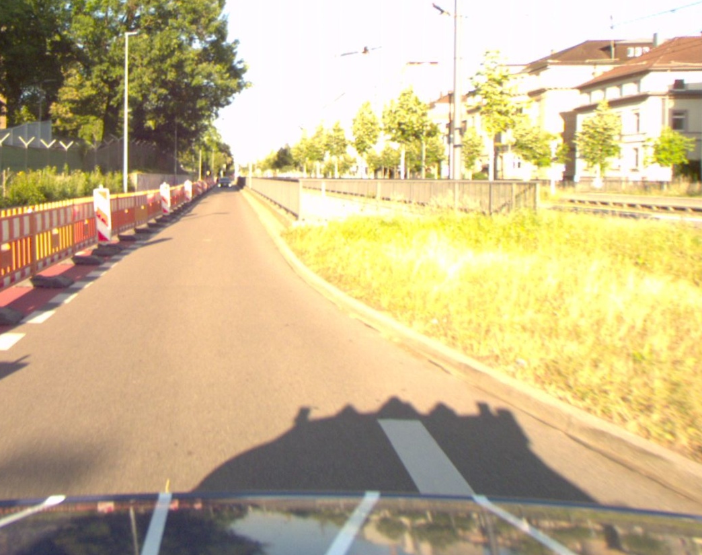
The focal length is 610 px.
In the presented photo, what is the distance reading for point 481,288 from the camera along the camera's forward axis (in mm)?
9419

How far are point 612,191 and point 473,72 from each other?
71.4 ft

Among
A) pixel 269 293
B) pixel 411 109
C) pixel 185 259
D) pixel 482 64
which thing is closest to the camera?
pixel 269 293

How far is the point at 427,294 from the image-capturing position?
27.6 ft

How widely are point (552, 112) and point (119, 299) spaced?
88.7 m

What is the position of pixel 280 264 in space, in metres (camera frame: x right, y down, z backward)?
(-1.40, -0.22, -11.73)

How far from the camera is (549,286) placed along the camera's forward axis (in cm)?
902

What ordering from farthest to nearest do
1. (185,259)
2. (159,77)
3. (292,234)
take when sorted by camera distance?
(159,77)
(292,234)
(185,259)

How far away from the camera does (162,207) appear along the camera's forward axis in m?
22.0

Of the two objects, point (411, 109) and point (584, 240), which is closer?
point (584, 240)

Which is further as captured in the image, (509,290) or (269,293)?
(509,290)

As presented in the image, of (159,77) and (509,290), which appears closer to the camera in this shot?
(509,290)

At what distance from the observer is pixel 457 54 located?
2367 cm

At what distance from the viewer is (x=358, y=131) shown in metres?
38.8

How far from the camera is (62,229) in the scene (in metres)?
9.17

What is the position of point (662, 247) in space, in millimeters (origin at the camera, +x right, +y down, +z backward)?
(4684, -596, -11820)

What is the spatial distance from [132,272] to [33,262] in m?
2.24

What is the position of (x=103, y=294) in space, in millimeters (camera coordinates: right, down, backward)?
(-3440, 311, -8096)

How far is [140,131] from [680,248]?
2016 inches

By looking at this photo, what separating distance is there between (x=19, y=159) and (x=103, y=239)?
1301 cm

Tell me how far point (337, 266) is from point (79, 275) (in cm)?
427

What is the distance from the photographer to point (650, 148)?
70594 mm

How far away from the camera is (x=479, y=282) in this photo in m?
9.76
